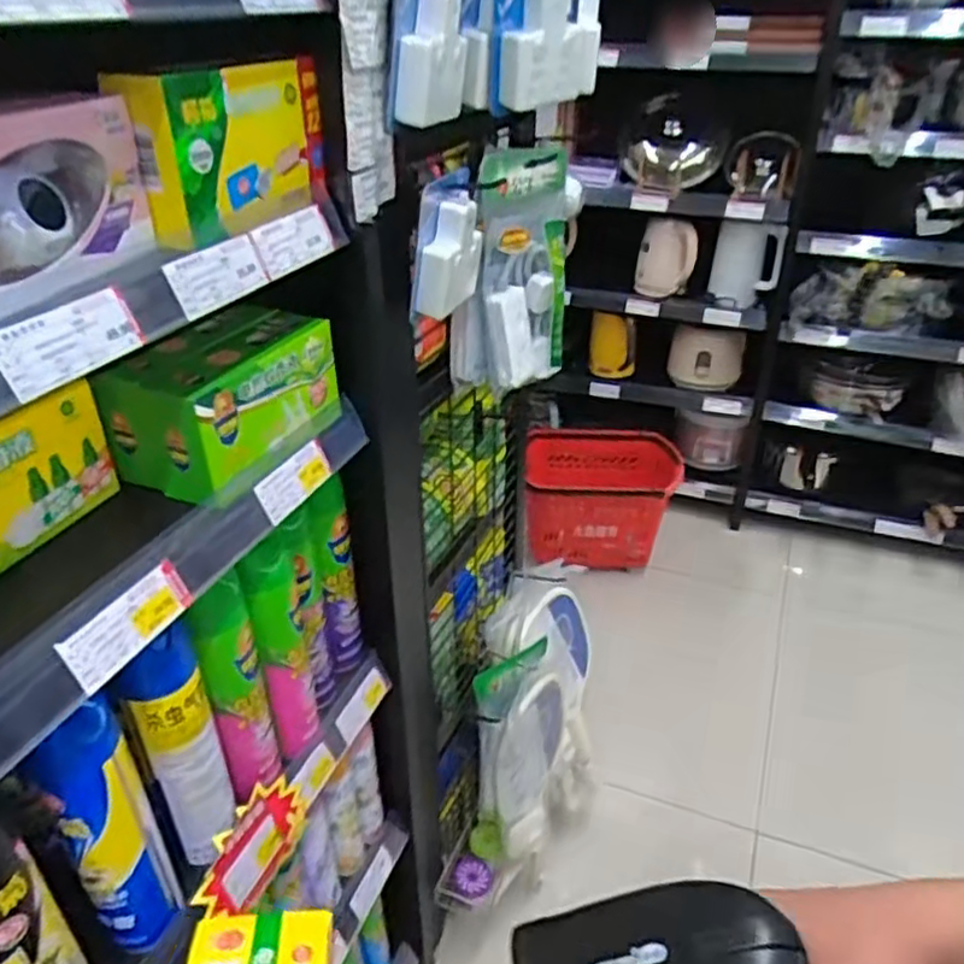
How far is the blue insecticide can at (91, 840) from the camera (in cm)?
61.4
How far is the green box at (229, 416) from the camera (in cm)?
68.0
